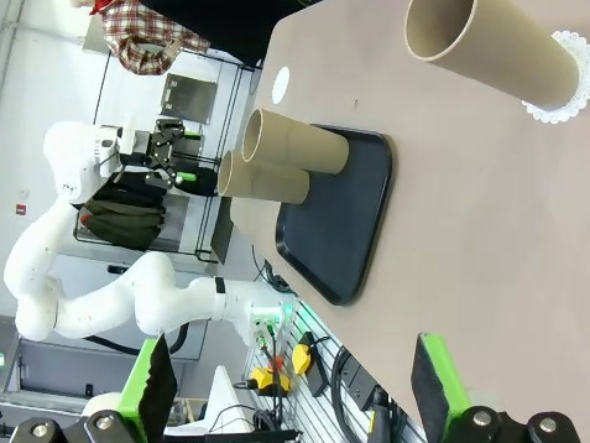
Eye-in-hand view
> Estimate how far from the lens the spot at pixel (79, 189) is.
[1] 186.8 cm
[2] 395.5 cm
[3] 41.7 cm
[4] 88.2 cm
[4] 88.2 cm
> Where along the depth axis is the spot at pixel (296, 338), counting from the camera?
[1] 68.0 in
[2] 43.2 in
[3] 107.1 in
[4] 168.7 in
[2] 43.2 in
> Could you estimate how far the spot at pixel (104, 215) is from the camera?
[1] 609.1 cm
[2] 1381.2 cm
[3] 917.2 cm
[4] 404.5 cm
[4] 404.5 cm
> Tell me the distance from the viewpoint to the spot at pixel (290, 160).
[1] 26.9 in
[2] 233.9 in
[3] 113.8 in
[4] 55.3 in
[1] 26.9 in
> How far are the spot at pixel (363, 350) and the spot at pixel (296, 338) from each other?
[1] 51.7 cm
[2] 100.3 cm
[1] 51.7 cm
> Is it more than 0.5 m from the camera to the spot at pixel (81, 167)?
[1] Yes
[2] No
[1] Yes
